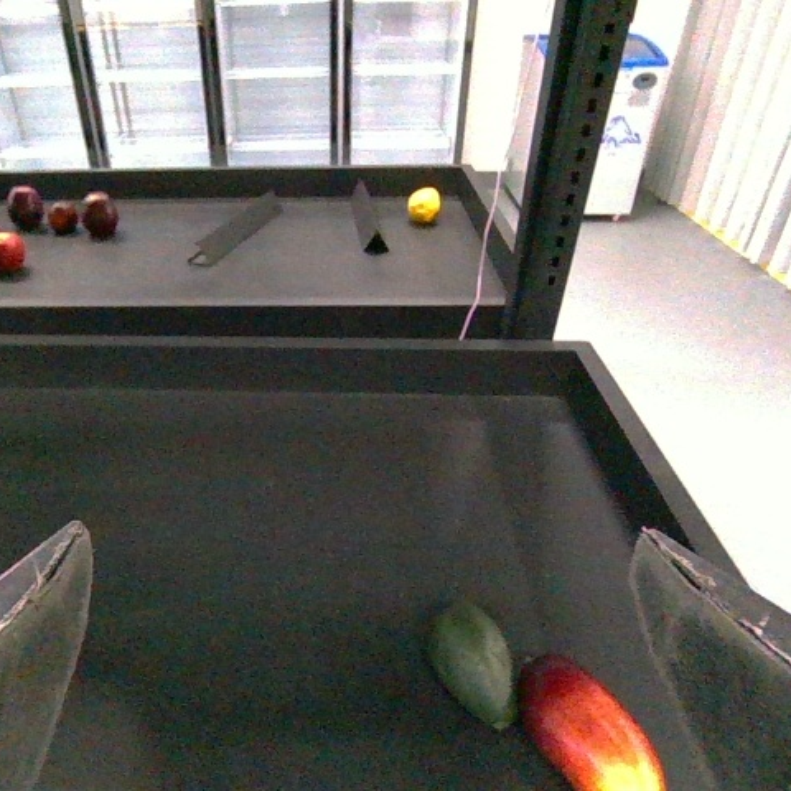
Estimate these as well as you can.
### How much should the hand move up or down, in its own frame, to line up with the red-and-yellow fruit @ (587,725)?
Down by 33.3 cm.

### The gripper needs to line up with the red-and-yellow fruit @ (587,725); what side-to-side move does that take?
Right by 17.8 cm.

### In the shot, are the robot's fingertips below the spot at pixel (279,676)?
No.

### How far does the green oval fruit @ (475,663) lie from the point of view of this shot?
48.0 cm.

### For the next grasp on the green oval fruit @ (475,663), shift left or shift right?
Right.

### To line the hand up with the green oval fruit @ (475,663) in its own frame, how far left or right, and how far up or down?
Right by 11.5 cm, then down by 33.6 cm.

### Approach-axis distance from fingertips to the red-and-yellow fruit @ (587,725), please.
19.2 cm.

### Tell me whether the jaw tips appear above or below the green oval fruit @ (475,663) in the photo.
Above.

